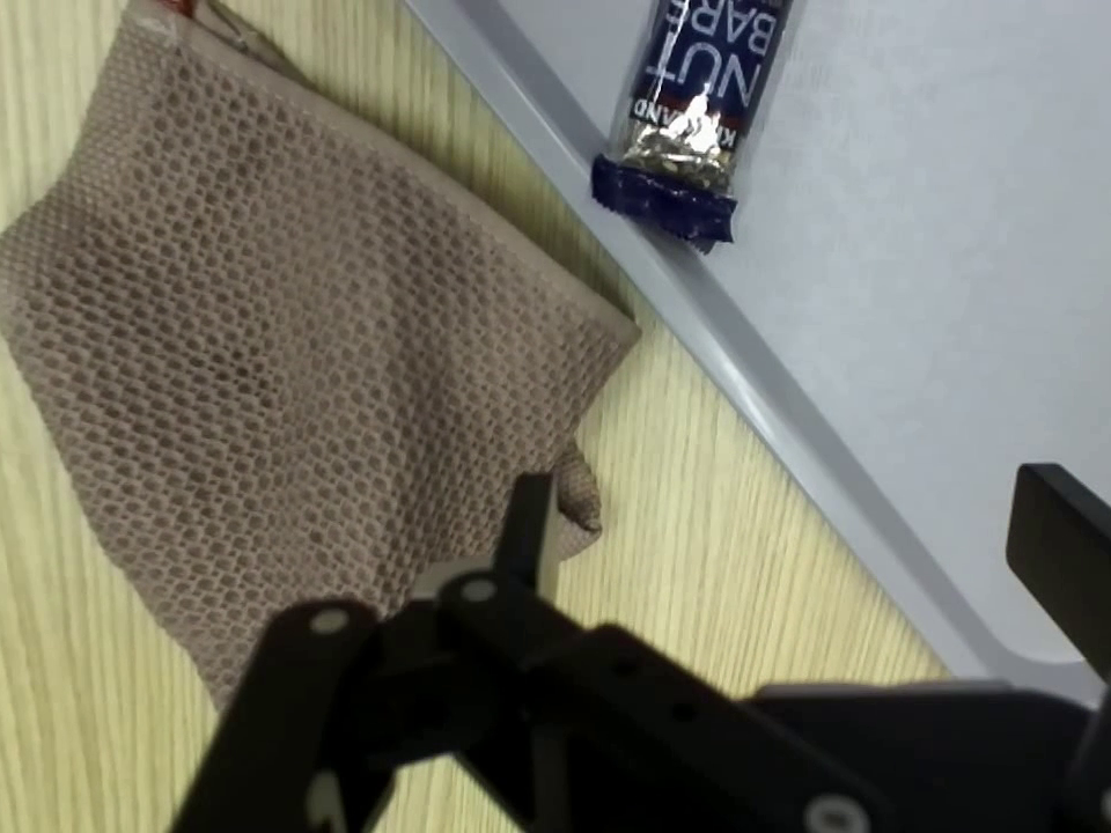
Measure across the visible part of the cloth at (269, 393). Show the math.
True size ≈ 14.6 cm
Opposite edges: (129, 580), (437, 171)
Size in the image = √((437 − 129)² + (580 − 171)²) = 512 px
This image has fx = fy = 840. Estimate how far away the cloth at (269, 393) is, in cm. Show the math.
Distance = focal length × true size ÷ size in the image = 840 × 14.6 ÷ 512 = 24.0 cm
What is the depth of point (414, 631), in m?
0.111
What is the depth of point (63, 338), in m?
0.237
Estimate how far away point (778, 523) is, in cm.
30.2
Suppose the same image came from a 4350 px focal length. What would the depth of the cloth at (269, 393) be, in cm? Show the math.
Distance = focal length × true size ÷ size in the image = 4350 × 14.6 ÷ 512 = 124.0 cm
